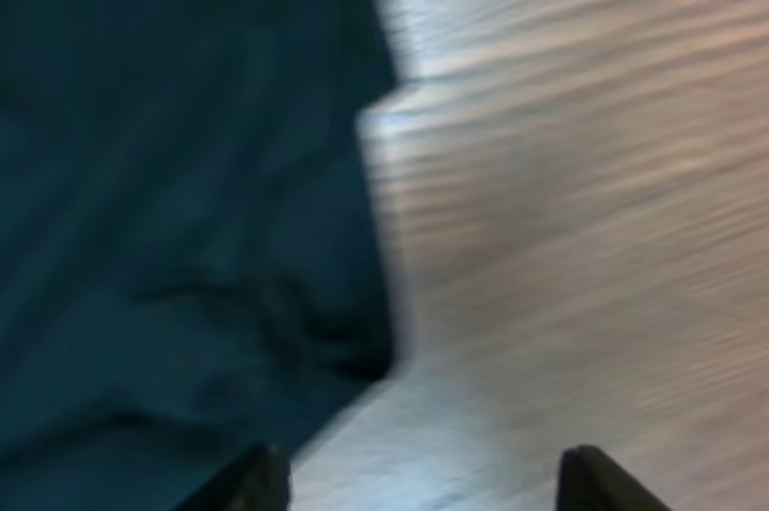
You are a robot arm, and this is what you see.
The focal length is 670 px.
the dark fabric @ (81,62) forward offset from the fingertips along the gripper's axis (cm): 17
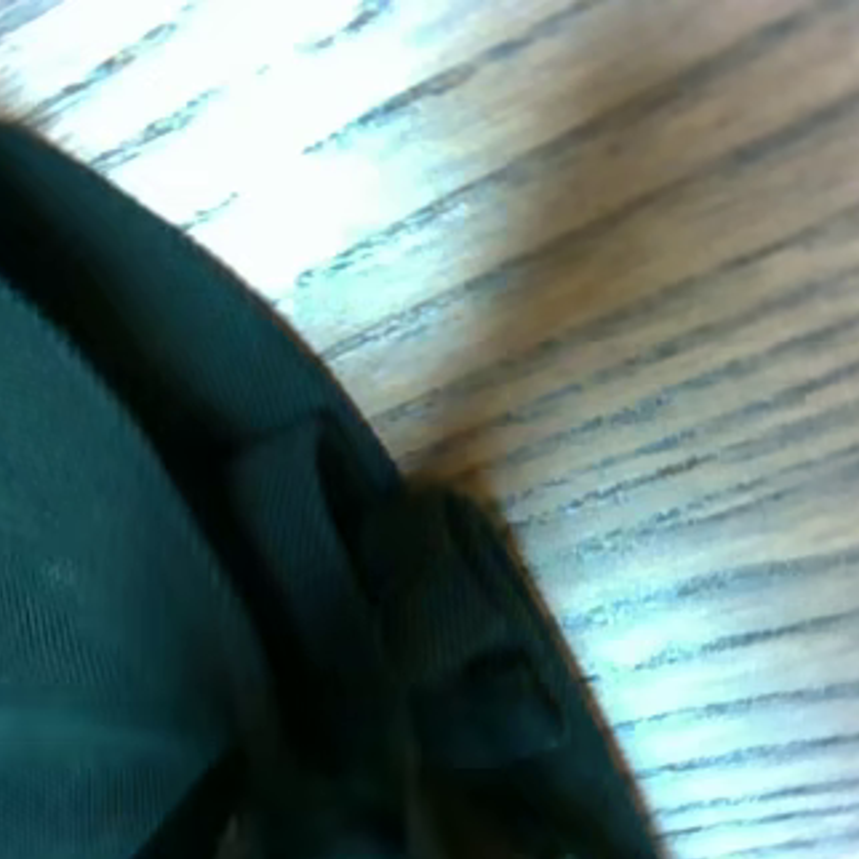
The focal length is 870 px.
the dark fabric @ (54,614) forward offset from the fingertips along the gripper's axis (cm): 3
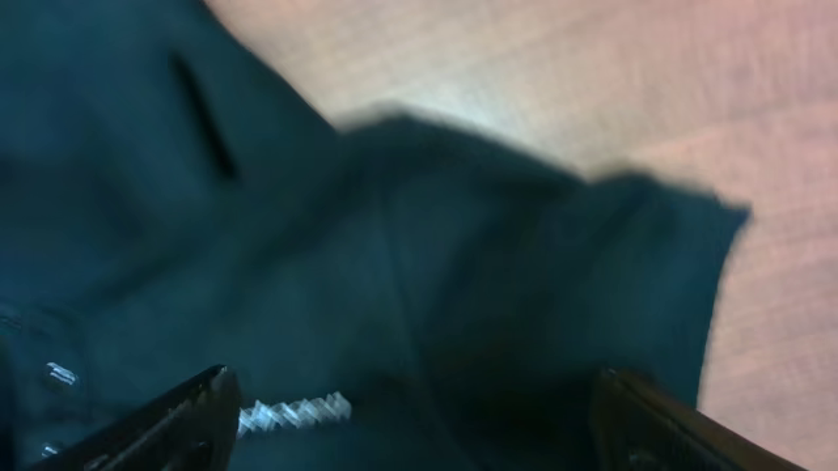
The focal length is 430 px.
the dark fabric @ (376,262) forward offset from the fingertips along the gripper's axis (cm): 11
